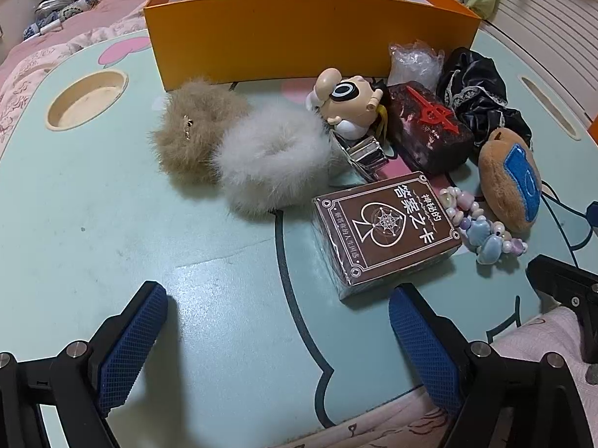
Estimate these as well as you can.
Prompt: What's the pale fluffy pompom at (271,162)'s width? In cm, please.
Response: The pale fluffy pompom at (271,162) is approximately 5.1 centimetres in width.

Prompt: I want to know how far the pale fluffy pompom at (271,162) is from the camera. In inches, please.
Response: The camera is separated from the pale fluffy pompom at (271,162) by 4.8 inches.

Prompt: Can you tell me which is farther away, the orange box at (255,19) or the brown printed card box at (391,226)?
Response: Between the brown printed card box at (391,226) and the orange box at (255,19), the one that lies farther from the camera is the orange box.

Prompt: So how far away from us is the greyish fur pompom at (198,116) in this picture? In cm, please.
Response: The greyish fur pompom at (198,116) sits 13.4 centimetres from the camera.

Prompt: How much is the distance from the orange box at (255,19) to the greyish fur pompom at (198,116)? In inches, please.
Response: The distance of the orange box at (255,19) from the greyish fur pompom at (198,116) is about 3.0 inches.

